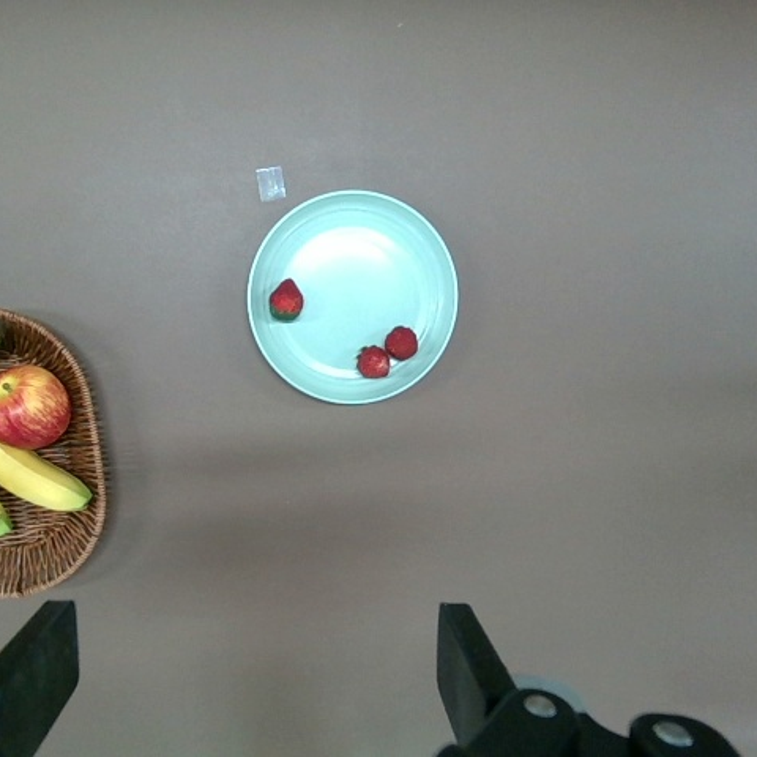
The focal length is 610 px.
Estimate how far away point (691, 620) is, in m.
0.65
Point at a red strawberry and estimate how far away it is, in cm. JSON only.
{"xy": [284, 300], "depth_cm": 55.8}
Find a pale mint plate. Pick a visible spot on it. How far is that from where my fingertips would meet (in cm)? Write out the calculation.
Where the fingertips would meet: pixel (260, 616), depth: about 16.4 cm
Pale mint plate: pixel (368, 261), depth: about 58.6 cm
Forward = object depth - fingertip depth = 58.6 - 16.4 = 42.2 cm
Right of the fingertips: about 7.7 cm
Down from the fingertips: about -18.1 cm
Total distance = sqrt(forward^2 + right^2 + down^2) = sqrt(42.2^2 + 7.7^2 + (-18.1)^2) = 46.6 cm
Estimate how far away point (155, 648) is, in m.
0.63
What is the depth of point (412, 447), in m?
0.62
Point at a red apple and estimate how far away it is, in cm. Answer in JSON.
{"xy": [21, 406], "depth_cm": 52.6}
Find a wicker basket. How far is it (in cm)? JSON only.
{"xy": [46, 548], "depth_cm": 59.8}
